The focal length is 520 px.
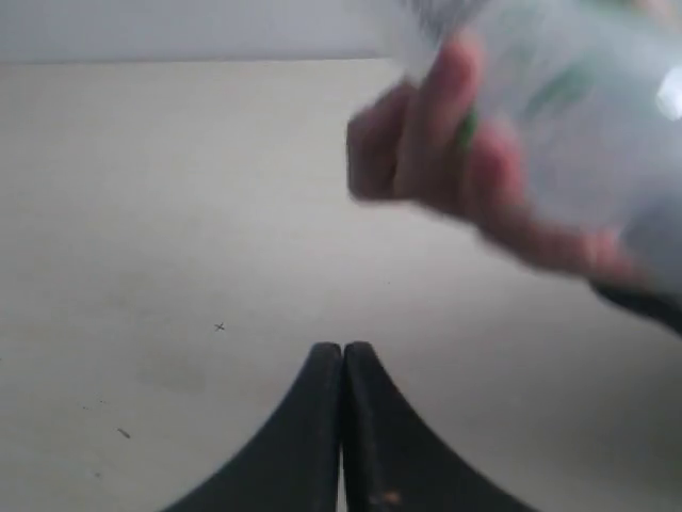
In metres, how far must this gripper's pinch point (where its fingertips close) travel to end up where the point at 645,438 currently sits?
0.299

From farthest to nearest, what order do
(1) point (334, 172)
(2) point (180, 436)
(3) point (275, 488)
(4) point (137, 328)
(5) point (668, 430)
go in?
(1) point (334, 172)
(4) point (137, 328)
(2) point (180, 436)
(5) point (668, 430)
(3) point (275, 488)

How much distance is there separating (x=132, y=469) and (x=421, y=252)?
0.280 m

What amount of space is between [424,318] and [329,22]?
1.325 feet

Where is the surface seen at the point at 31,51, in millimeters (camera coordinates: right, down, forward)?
(-476, -284, 821)

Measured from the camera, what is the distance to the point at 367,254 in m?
0.465

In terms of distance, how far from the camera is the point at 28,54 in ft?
2.719

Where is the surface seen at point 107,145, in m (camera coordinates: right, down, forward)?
(-0.286, -0.110, 0.654)

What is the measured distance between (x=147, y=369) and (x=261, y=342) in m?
0.099

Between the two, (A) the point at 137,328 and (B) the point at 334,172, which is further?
(B) the point at 334,172

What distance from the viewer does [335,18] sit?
63.7cm

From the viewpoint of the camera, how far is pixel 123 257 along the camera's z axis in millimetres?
528

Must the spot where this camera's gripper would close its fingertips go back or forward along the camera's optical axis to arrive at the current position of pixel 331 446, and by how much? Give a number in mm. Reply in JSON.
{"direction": "back", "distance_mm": 42}

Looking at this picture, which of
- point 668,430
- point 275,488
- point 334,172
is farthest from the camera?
point 334,172

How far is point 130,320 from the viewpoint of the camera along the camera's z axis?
476mm

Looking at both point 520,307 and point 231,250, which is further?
point 231,250

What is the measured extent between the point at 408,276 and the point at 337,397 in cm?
35.4

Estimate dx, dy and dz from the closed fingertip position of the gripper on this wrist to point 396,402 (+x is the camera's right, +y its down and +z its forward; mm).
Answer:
(8, -5, -31)

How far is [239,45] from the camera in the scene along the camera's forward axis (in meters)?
0.708

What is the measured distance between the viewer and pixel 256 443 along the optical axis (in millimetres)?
77

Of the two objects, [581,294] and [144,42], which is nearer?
[581,294]

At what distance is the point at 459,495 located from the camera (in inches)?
2.49

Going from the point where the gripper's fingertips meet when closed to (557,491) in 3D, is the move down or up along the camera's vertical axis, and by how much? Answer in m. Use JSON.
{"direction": "down", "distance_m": 0.123}

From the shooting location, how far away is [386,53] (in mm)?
656

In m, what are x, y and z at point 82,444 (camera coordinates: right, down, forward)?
(-0.198, 0.162, 0.410)

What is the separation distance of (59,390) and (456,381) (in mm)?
327

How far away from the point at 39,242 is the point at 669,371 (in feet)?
1.927
